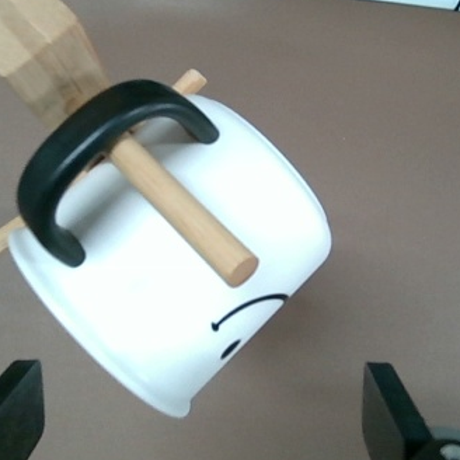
<question>Were the photo reflected across its horizontal midline, where would the white cup end up, right or left?</question>
<answer>Left.</answer>
<question>Could the gripper sweep through the whole right half of the photo and hit the black handle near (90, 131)?</question>
<answer>No.</answer>
